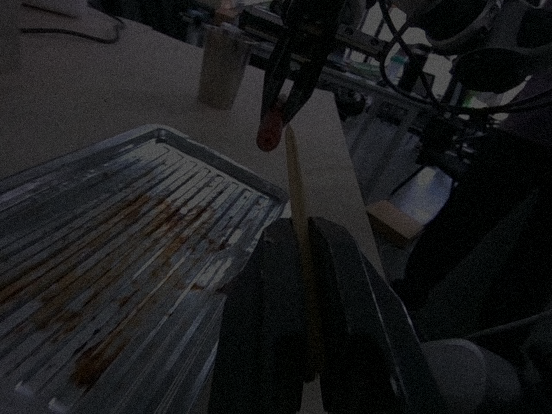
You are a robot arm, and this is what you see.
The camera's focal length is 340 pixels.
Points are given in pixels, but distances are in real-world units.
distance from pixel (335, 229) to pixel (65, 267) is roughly 15.1 cm
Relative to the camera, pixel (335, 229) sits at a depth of 8.3 cm.
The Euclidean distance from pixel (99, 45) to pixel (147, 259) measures 49.7 cm.
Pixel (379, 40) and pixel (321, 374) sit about 24.6 cm from each other.
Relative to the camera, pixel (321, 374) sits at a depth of 6.7 cm.
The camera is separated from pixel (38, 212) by 18.9 cm.
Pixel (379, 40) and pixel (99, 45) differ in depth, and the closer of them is pixel (379, 40).
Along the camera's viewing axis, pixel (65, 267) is 17.0 cm out.
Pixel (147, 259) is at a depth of 19.3 cm.
